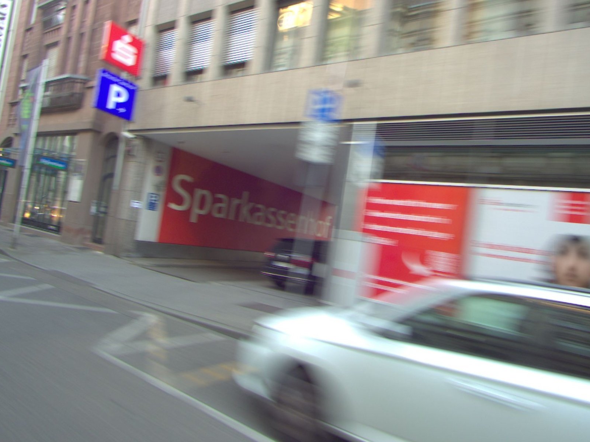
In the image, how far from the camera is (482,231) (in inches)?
252

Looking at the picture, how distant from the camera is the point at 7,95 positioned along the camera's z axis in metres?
19.7

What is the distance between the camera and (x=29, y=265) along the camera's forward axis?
9.69m

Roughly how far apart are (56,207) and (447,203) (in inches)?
628

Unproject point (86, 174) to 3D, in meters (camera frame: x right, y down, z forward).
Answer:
(-7.59, -1.63, 13.82)

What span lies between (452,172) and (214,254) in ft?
34.3

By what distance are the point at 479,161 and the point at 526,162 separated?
0.88m

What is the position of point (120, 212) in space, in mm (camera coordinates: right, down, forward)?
(-5970, -266, 12936)

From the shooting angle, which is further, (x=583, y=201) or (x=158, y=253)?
(x=158, y=253)

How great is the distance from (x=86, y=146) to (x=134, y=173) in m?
2.76

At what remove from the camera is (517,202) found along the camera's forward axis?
6.13 m

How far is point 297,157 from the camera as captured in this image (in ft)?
39.5

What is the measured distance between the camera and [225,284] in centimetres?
991

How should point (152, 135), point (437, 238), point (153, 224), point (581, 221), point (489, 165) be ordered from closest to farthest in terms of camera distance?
1. point (581, 221)
2. point (437, 238)
3. point (489, 165)
4. point (152, 135)
5. point (153, 224)

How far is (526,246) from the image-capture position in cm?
596

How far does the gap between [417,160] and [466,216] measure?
3226mm

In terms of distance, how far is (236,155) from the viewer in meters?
13.5

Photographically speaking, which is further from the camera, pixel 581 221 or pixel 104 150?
pixel 104 150

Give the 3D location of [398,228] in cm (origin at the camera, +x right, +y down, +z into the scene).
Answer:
(209, 15, 725)

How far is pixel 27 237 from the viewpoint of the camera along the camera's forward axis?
14718 millimetres

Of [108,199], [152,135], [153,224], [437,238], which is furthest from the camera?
[108,199]

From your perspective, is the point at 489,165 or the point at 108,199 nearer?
the point at 489,165

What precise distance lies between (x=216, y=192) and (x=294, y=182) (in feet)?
12.2
